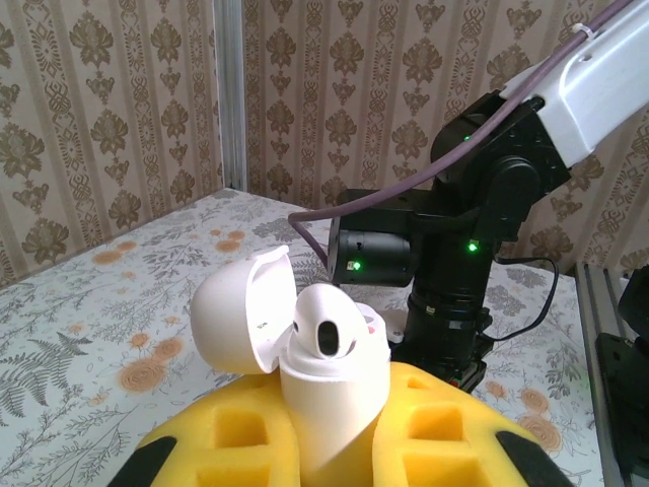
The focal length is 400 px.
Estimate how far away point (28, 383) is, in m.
0.390
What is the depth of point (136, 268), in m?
0.582
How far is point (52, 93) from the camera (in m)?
0.549
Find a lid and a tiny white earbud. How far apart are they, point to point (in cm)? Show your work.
Lid: at (241, 308), depth ≈ 6.5 cm
Tiny white earbud: at (330, 324), depth ≈ 6.8 cm
Difference across the image ≈ 1.5 cm
Depth difference = 6.8 - 6.5 = 0.3 cm
Distance = √(difference across the image² + depth difference²) = √(1.5² + 0.3²) = 1.5 cm
